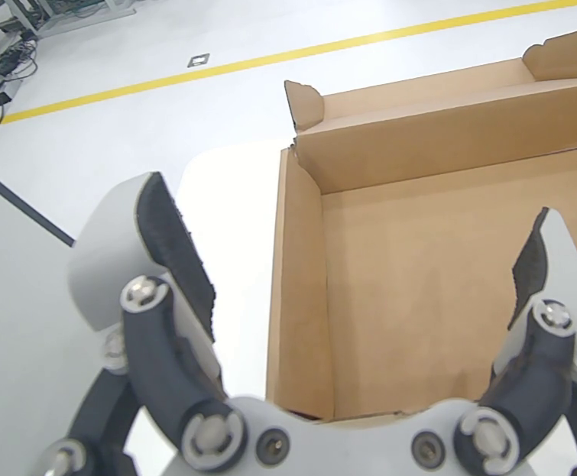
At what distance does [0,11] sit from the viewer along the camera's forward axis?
152.43 inches

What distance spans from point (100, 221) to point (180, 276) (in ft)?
0.081

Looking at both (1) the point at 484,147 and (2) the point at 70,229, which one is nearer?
(1) the point at 484,147

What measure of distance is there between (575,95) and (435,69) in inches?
58.99

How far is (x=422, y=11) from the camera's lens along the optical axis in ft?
6.074

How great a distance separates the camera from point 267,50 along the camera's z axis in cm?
205.2

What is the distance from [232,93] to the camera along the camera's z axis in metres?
1.890

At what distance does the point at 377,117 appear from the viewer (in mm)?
317

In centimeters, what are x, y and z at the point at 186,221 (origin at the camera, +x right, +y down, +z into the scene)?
(-10.6, -1.8, 40.5)

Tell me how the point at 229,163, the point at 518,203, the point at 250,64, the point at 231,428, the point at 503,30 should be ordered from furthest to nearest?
the point at 250,64
the point at 503,30
the point at 229,163
the point at 518,203
the point at 231,428

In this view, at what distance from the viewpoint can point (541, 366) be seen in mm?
66

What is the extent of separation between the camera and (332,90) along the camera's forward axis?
166.0 cm

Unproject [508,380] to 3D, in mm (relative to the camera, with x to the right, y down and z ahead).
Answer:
(43, 28, 68)

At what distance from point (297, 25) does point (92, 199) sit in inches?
59.11

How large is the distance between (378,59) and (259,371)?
1788 mm

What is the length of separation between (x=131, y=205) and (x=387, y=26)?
85.86 inches

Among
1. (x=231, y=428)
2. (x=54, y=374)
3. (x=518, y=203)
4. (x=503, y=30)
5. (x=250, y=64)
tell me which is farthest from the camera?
(x=250, y=64)

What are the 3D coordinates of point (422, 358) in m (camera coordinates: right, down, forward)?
(0.092, 0.084, 0.250)

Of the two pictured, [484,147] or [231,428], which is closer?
[231,428]

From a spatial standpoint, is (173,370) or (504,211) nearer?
(173,370)

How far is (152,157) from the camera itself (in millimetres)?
1768

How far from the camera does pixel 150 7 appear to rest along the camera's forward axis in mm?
2996

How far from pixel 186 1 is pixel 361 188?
3.239 meters
